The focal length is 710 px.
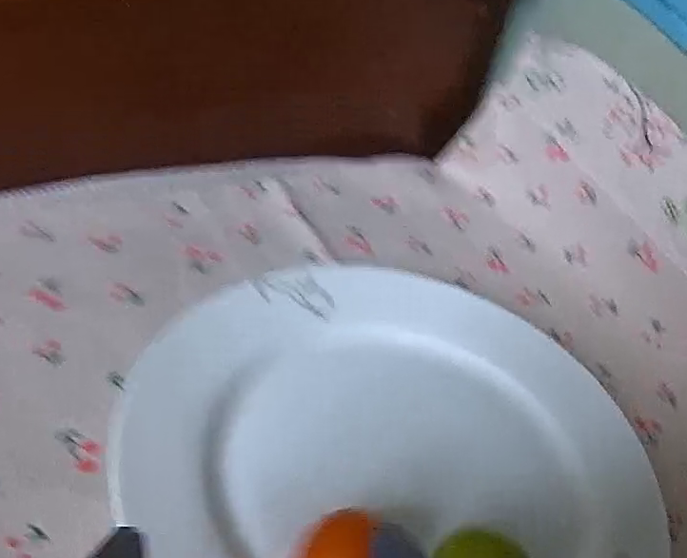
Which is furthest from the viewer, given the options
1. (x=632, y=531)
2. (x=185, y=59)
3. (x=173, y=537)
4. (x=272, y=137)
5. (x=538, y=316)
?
(x=272, y=137)

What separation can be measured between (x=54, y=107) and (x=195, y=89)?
6.9 cm

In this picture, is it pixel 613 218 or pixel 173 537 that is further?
pixel 613 218

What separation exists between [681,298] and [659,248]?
0.090 feet

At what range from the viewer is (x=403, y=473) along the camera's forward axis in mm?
245

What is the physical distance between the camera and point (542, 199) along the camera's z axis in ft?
1.288

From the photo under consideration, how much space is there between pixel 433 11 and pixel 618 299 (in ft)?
0.600

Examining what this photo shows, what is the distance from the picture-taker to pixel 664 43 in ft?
1.069

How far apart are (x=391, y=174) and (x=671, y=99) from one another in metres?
0.162

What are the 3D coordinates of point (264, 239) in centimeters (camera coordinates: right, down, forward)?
(-3.8, -1.9, 33.8)

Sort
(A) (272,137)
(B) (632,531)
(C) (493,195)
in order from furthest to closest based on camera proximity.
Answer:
(C) (493,195) → (A) (272,137) → (B) (632,531)

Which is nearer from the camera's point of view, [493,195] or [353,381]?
[353,381]

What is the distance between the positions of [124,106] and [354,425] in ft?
0.605

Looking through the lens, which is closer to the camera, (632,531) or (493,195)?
(632,531)

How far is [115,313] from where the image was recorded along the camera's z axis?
0.276 m

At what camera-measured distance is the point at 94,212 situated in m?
0.320

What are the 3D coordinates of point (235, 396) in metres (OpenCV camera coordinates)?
(-0.039, 0.042, 0.250)

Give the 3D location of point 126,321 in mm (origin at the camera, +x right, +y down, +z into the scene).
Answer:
(-86, 16, 274)

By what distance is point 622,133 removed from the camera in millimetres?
350

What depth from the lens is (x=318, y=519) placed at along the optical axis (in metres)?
0.221

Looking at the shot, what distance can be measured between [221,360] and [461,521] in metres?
0.105

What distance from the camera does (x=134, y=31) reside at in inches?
11.69

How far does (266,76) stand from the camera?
1.148 ft
